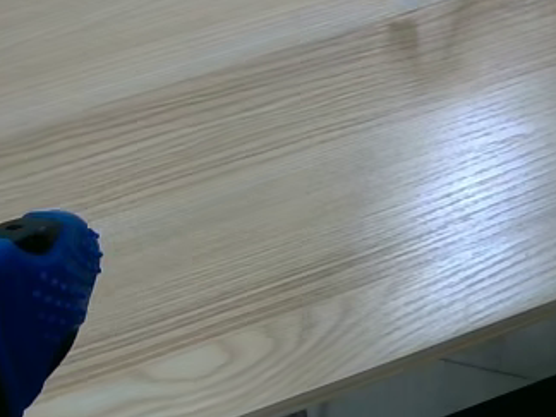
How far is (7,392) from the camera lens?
95 millimetres

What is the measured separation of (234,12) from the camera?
422mm

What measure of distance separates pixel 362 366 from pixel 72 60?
0.866ft

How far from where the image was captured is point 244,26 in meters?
0.414

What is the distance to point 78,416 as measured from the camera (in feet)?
0.930

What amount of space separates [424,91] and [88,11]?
0.229 meters

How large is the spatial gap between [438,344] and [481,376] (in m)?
0.751

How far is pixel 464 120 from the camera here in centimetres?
34.4

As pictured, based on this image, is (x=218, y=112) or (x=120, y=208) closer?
(x=120, y=208)

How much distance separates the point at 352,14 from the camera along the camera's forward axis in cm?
40.6

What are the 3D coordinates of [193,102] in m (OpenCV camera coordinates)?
(-0.047, -0.060, 0.382)

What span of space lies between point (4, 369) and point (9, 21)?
0.410 m

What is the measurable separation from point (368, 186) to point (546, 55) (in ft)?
0.428

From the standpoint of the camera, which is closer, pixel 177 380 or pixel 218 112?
pixel 177 380

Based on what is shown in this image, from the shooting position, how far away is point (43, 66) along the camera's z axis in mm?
419

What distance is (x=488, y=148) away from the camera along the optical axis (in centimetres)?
33.2

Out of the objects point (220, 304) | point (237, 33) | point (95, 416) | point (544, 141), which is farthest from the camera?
point (237, 33)

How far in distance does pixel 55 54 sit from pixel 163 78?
7.8 cm

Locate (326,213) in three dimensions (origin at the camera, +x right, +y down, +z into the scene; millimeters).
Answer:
(24, 3, 324)

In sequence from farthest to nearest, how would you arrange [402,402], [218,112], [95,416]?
[402,402], [218,112], [95,416]

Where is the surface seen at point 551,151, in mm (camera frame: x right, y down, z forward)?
(134, -28, 325)

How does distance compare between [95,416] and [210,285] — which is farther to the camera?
[210,285]

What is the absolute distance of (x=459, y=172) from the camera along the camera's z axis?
32.6 centimetres
